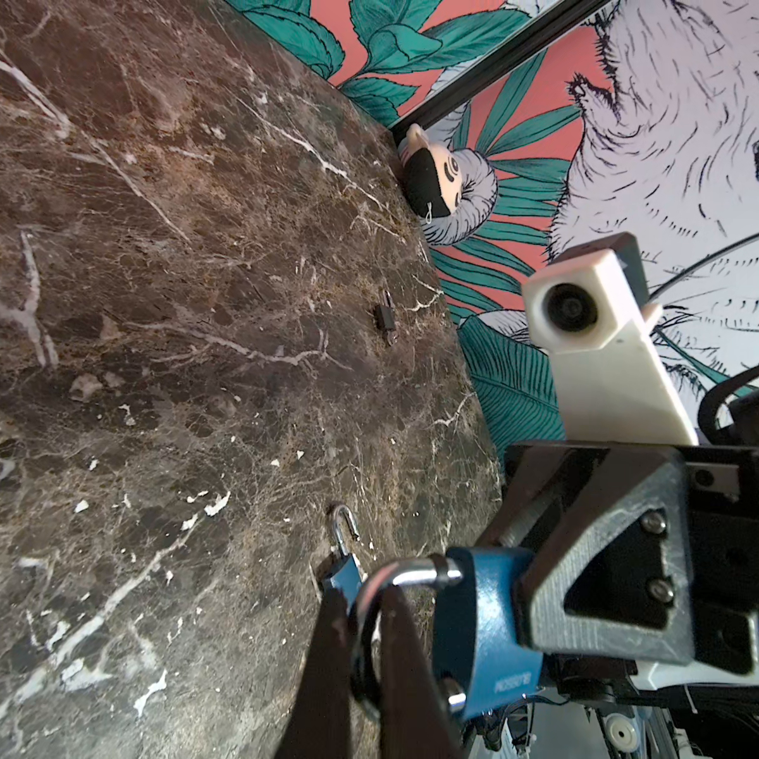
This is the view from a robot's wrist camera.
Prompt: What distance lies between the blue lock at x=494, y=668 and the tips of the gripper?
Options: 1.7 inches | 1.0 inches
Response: 1.7 inches

